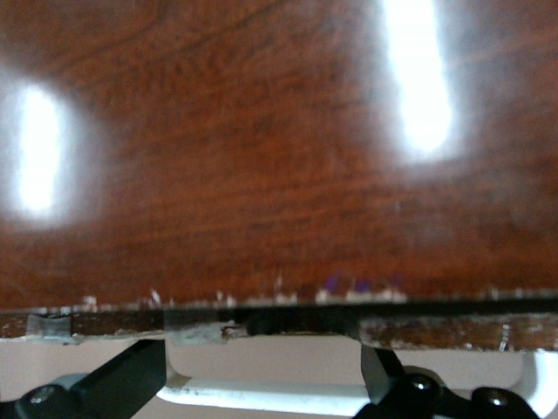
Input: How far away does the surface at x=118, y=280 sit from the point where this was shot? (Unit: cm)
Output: 10.4
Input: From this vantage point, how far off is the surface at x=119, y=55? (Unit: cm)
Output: 11.6
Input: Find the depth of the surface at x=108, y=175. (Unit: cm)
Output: 10.9
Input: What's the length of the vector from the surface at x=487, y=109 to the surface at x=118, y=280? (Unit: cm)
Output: 11.2
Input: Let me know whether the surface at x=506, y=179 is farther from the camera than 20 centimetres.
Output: nope
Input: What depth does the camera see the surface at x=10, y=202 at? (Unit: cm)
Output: 12.1
